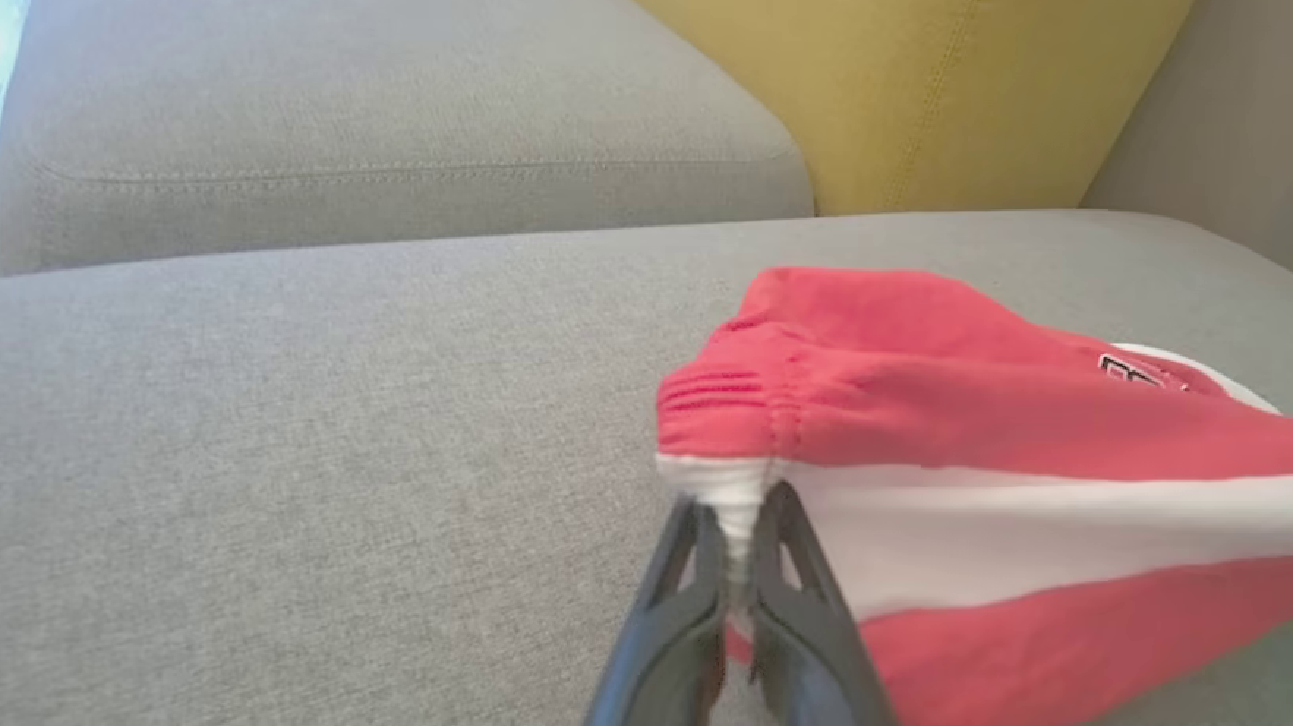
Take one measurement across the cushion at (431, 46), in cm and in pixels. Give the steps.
Physical span ≈ 50.9 cm
Endpoints: (13, 78), (667, 29)
Span in the image = √((667 − 13)² + (78 − 29)²) = 656 px
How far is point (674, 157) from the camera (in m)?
0.536
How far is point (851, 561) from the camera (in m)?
0.113
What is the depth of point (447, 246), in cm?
33.0
